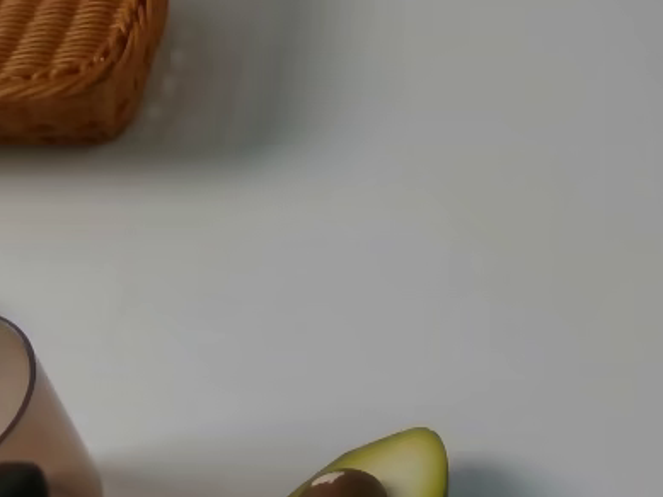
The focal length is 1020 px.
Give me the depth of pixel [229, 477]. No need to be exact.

around 17in

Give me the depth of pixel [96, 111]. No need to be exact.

around 21in

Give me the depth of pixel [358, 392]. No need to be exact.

around 17in

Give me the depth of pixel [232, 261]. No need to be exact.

around 20in

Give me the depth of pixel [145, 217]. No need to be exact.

around 21in

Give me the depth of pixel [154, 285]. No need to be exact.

around 19in

